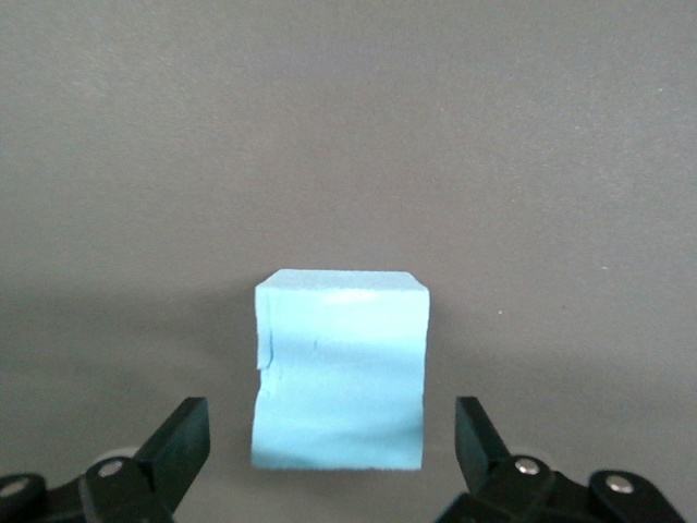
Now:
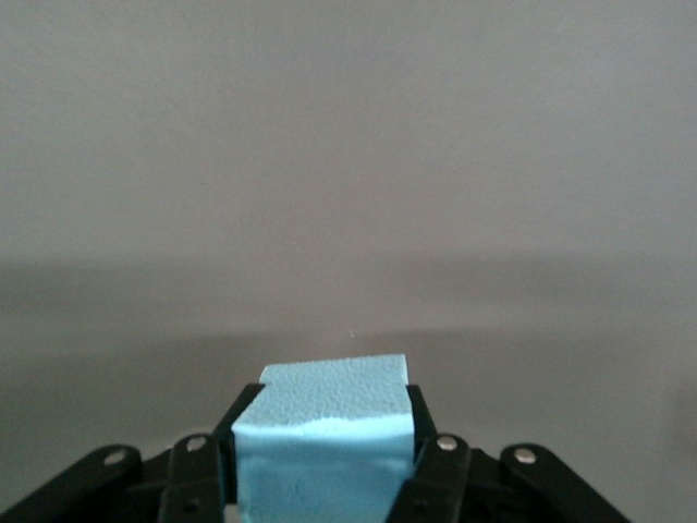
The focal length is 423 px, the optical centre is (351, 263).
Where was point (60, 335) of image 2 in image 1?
[9, 274]
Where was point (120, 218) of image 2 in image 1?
[126, 129]
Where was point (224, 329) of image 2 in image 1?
[231, 305]
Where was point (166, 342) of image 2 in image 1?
[147, 310]
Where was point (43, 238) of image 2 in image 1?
[19, 137]
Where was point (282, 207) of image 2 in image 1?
[340, 150]
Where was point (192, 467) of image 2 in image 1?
on the gripper
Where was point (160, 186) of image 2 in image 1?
[187, 96]
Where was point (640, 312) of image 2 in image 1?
out of view
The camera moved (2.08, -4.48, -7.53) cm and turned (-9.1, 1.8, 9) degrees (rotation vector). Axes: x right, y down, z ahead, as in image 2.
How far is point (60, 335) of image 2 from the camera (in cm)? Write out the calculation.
Same point in image 1: (9, 274)
Lens distortion: small
Without the rotation = (9, 274) rotated by (9.1, -1.8, -9) degrees = (-12, 262)
Parallax in y = 262 − 335 = -73 px
Pixels from centre = 262 − 263 = -1 px
Depth = (focal length × move down − pixels from centre × move ahead) / parallax = (423 × (-4.48) − (-1) × (-7.53)) / (-73) = (-1895.04 − 7.53) / (-73) = -1902.57 / (-73) = 26.1 cm
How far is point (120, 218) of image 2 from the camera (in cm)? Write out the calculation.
Same point in image 1: (126, 129)
Lens distortion: small
Without the rotation = (126, 129) rotated by (9.1, -1.8, -9) degrees = (69, 90)
Parallax in y = 90 − 218 = -128 px
Pixels from centre = 90 − 263 = -173 px
Depth = (focal length × move down − pixels from centre × move ahead) / parallax = (423 × (-4.48) − (-173) × (-7.53)) / (-128) = (-1895.04 − 1302.69) / (-128) = -3197.73 / (-128) = 25.0 cm
